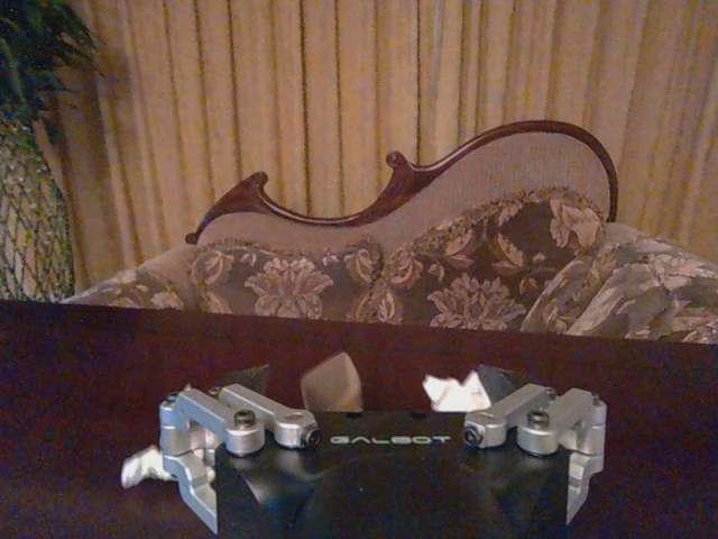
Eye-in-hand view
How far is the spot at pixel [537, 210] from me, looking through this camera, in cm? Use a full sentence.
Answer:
The spot at pixel [537, 210] has a depth from the camera of 139 centimeters.
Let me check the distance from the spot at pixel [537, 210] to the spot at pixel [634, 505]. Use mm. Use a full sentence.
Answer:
The distance from the spot at pixel [537, 210] to the spot at pixel [634, 505] is 1189 millimeters.
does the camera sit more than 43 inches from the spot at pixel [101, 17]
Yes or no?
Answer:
yes
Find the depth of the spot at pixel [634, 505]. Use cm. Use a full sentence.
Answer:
Looking through the camera, the spot at pixel [634, 505] is about 32 centimeters away.
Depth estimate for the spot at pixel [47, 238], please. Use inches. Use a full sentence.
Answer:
The spot at pixel [47, 238] sits 80 inches from the camera.
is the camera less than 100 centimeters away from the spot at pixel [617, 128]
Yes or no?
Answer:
no
